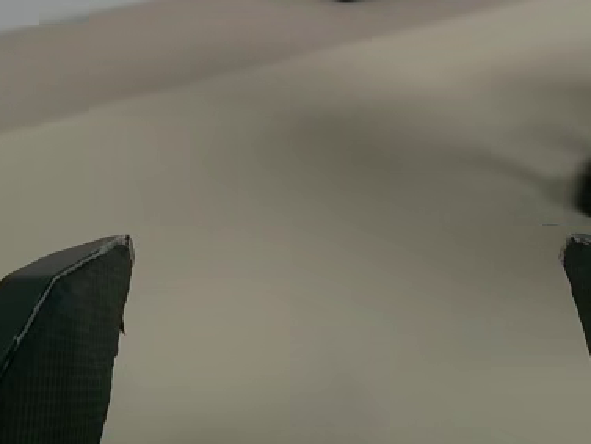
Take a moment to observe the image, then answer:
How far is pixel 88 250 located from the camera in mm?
89

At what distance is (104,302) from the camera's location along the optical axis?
0.292 feet

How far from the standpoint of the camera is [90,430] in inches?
3.19

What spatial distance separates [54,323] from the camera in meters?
0.072
